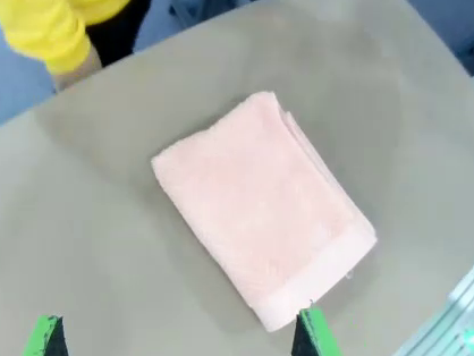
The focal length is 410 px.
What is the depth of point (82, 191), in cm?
54.2
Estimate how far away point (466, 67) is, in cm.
179.8
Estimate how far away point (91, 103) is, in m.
0.579
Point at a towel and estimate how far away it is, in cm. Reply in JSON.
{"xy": [265, 204], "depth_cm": 49.8}
